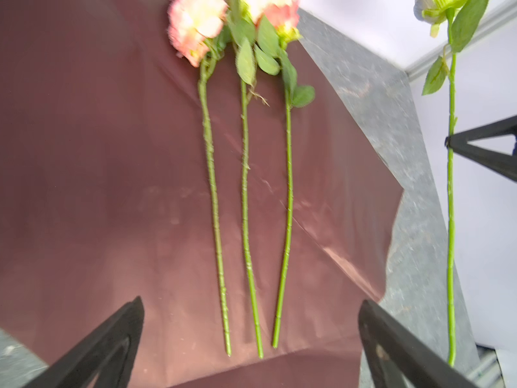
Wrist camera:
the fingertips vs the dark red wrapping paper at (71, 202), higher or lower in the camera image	Lower.
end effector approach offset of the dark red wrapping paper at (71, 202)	4.5 inches.
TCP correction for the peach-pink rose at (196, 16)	Left by 2.0 inches / up by 5.6 inches.
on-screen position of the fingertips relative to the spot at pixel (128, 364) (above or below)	Above.
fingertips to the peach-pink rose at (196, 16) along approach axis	9.5 inches.
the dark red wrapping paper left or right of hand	Left.
